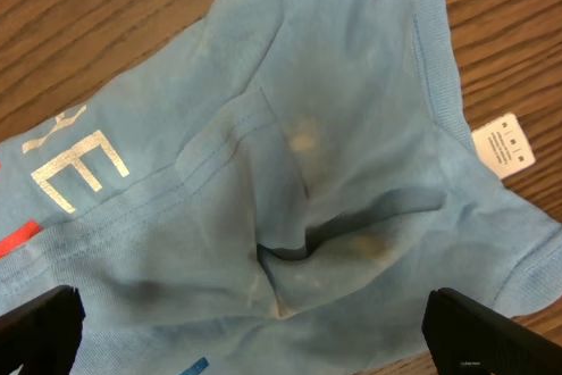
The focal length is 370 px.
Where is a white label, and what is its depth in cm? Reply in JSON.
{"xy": [503, 146], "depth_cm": 17.0}
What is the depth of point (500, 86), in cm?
16.7
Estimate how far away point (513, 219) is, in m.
0.163
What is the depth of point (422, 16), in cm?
16.2
